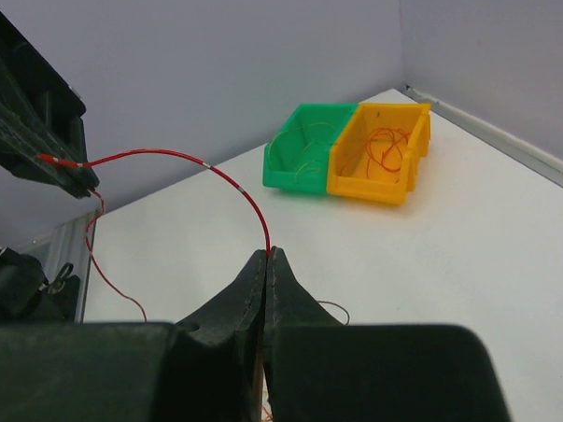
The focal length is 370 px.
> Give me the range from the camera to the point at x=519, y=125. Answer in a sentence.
The point at x=519, y=125 is at a depth of 575 mm.
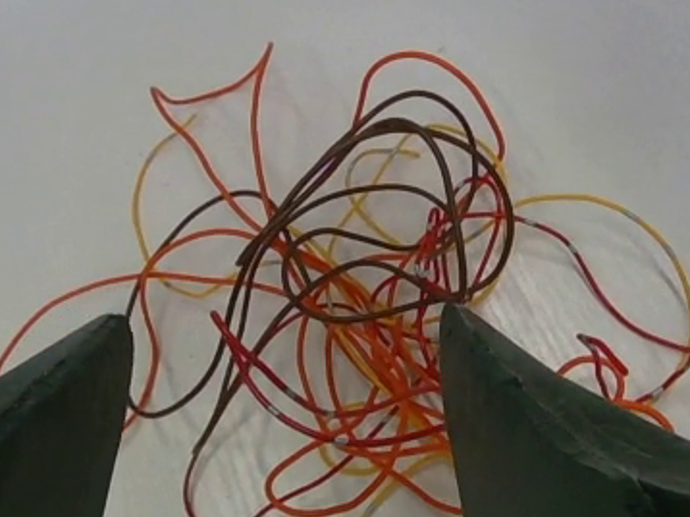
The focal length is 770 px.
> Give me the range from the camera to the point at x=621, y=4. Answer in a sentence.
The point at x=621, y=4 is at a depth of 258 mm.
